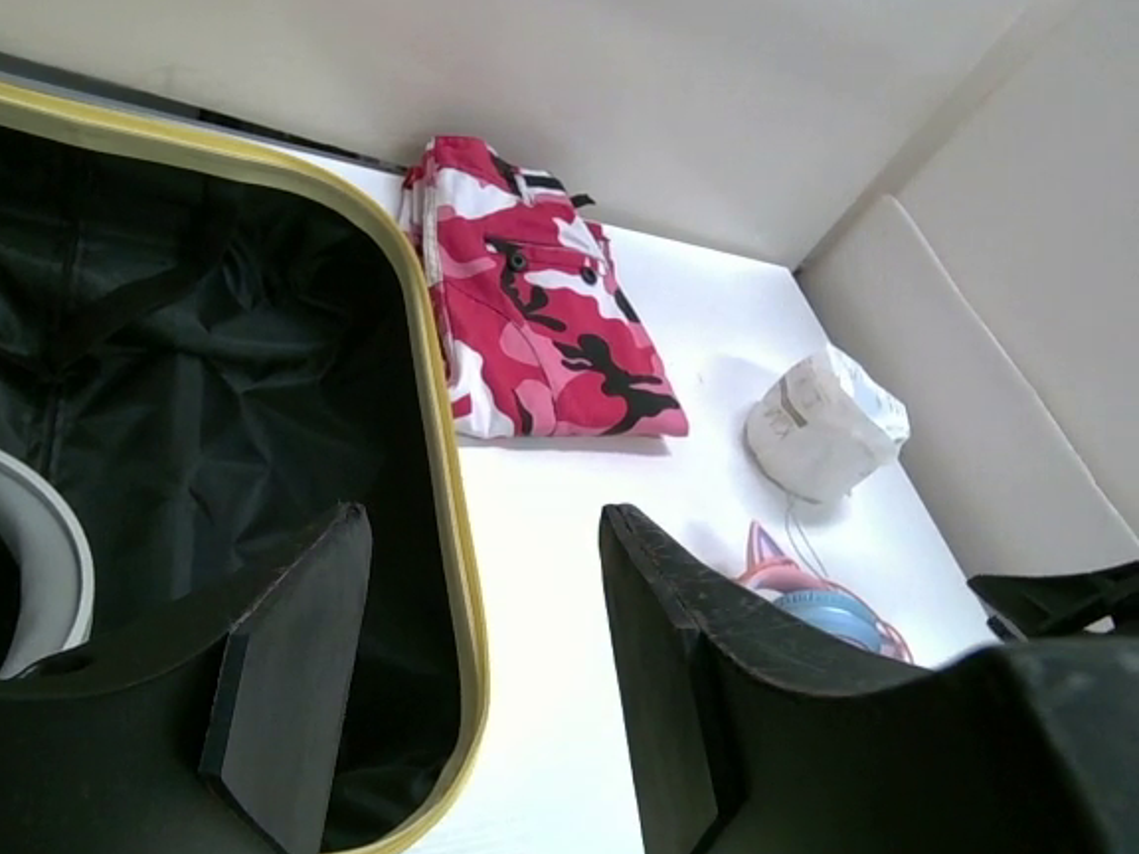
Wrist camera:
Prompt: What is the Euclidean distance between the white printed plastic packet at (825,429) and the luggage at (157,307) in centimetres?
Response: 55.5 centimeters

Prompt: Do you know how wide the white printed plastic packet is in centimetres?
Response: 11.7 centimeters

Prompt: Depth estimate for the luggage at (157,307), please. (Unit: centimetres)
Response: 48.0 centimeters

